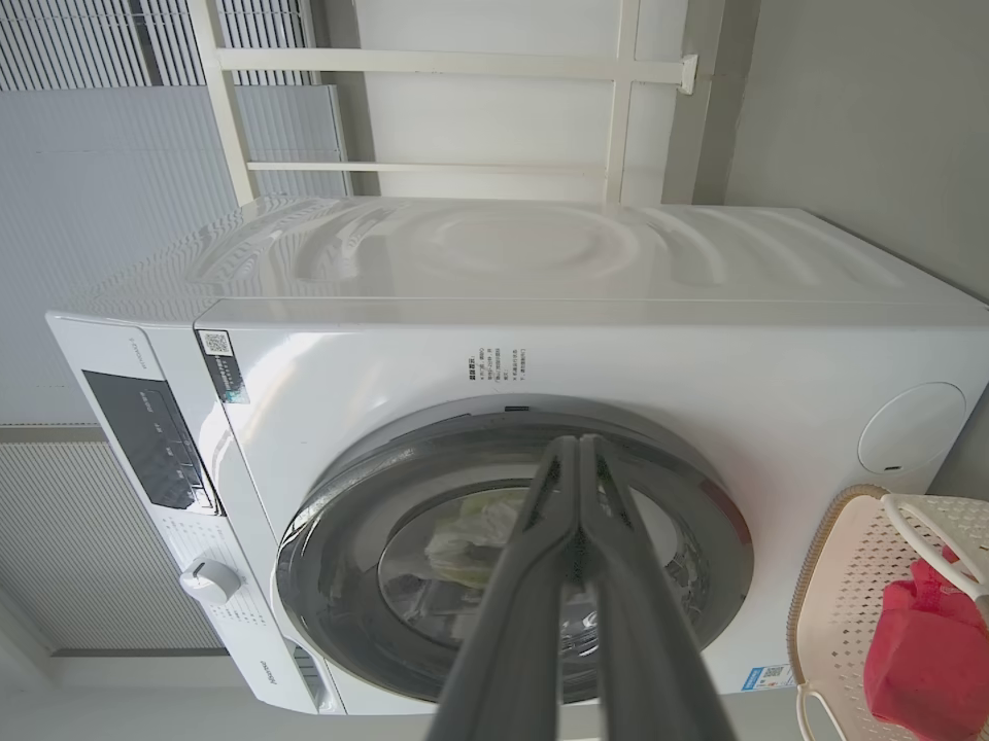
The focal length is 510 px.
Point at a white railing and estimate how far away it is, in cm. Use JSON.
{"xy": [625, 70], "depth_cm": 94.5}
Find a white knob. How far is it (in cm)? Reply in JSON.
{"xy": [208, 579], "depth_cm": 48.5}
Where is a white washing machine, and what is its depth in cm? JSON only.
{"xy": [341, 361], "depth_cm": 37.0}
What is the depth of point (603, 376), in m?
0.383
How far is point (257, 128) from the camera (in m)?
0.976
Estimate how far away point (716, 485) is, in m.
0.423
